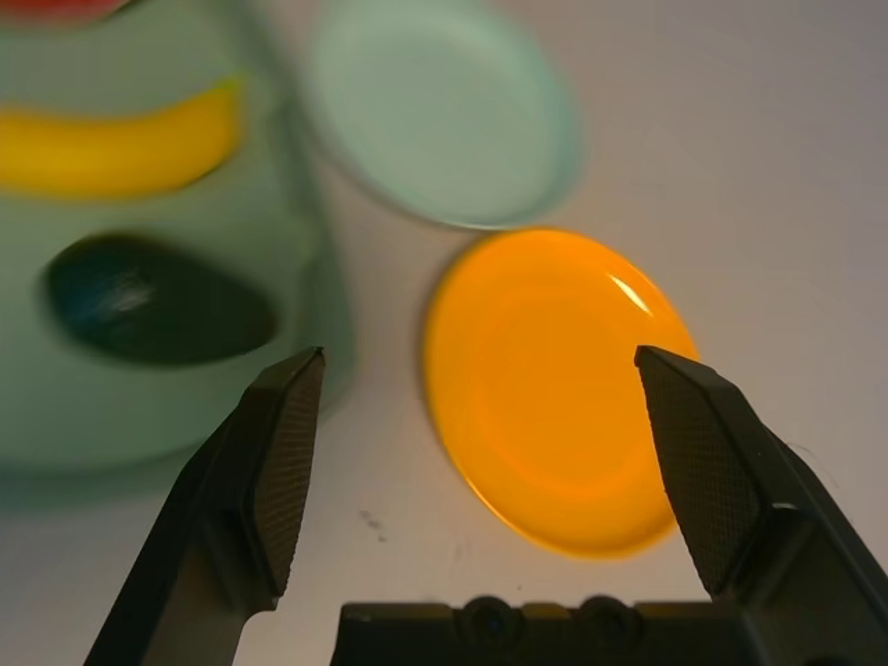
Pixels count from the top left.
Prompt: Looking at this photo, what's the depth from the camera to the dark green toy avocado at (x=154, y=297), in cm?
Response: 25.2 cm, roughly.

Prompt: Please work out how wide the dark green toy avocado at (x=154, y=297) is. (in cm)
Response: About 5.8 cm across.

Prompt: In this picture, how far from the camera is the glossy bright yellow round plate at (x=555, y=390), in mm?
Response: Roughly 319 mm.

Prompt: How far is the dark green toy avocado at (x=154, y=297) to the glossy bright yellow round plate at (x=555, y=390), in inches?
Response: They're about 8.5 in apart.

